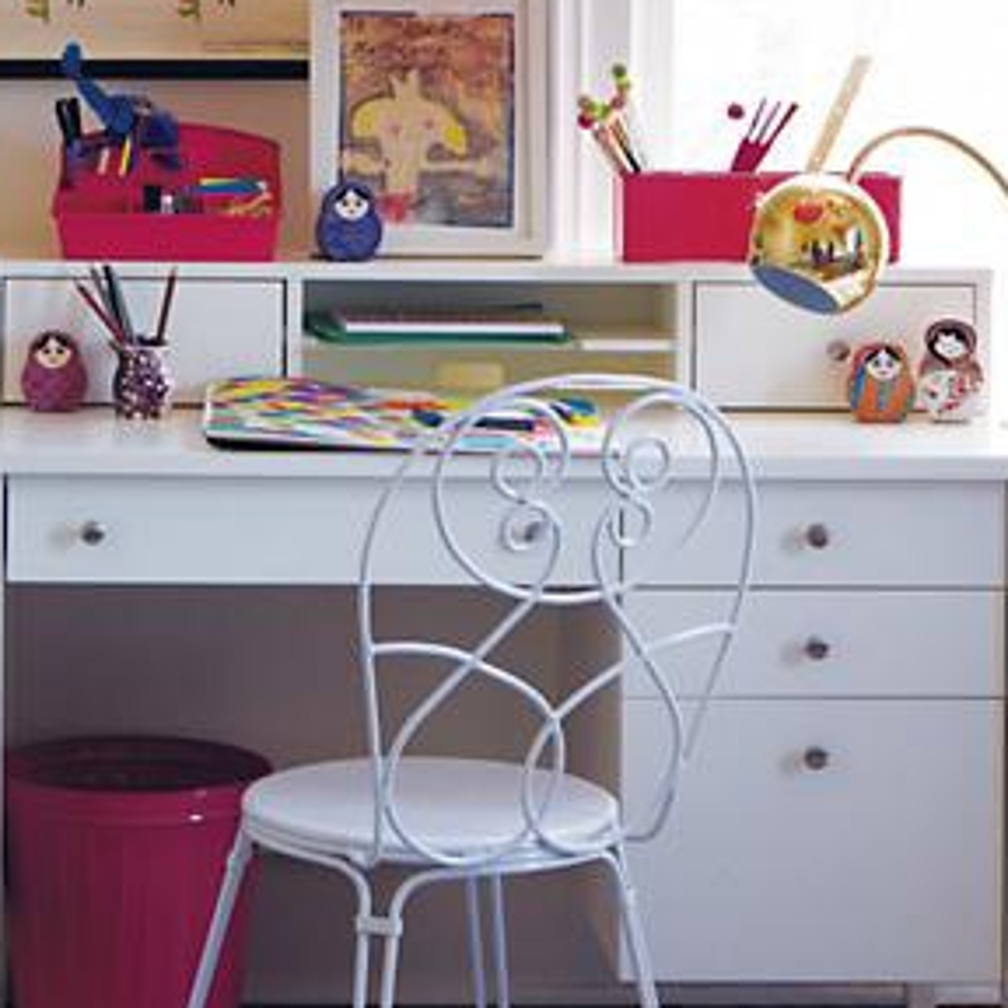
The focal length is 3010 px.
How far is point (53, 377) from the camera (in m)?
3.10
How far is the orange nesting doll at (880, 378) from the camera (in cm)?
312.7
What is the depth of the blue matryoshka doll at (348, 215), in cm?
318.4
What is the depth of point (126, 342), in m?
3.05
